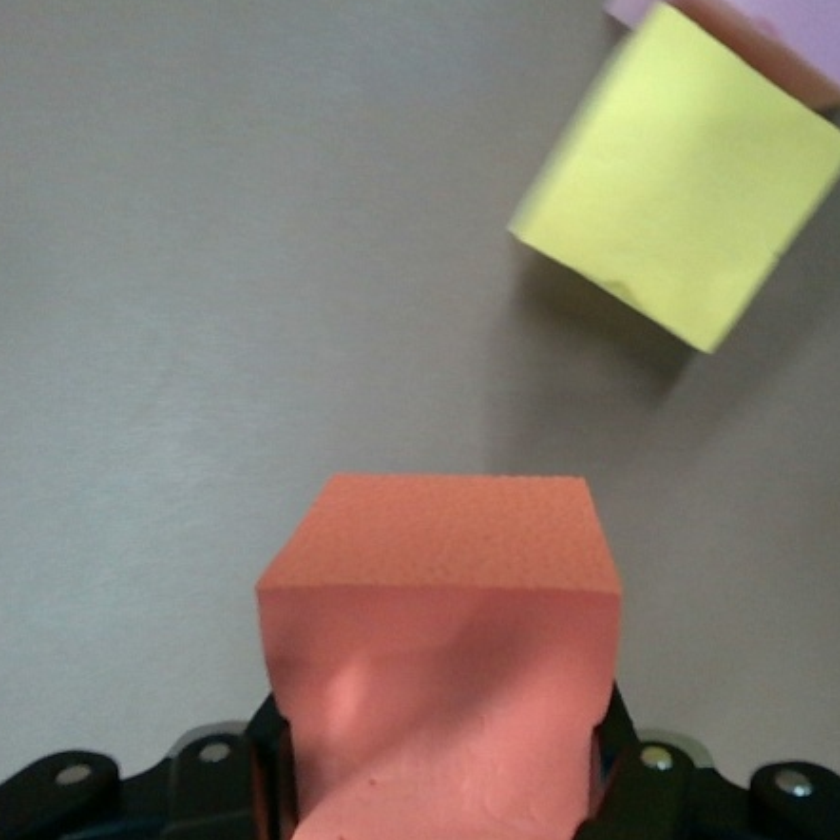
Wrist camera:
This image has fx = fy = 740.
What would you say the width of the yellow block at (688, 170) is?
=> 6.2 cm
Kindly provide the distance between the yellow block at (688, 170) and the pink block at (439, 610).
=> 12.4 cm
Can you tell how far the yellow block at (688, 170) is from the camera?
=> 18.0 cm
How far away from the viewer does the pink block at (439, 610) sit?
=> 12.0 cm
